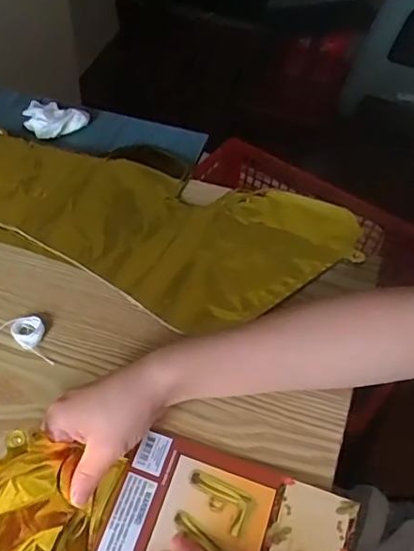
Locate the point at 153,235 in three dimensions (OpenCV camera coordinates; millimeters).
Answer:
(-58, -39, 538)

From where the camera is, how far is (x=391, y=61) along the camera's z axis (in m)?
2.215

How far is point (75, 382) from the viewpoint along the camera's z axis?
1.437 ft

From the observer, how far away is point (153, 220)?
1.785ft

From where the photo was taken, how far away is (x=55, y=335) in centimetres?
46.2

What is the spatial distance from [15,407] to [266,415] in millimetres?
208

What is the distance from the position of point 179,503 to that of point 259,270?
0.233 m

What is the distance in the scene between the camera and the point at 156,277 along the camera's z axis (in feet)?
1.657

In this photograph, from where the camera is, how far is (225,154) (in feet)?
3.511

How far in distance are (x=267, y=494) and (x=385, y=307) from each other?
0.160 meters

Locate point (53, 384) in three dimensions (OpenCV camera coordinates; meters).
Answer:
(-0.133, 0.095, 0.433)

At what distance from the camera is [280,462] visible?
414 mm

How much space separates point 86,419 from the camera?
1.141 feet

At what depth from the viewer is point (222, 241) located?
1.774ft

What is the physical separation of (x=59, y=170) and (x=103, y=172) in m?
0.050

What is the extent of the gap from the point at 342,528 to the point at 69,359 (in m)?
0.249

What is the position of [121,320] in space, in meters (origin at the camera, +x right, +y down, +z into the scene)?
(-0.081, 0.042, 0.475)

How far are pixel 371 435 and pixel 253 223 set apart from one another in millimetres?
321
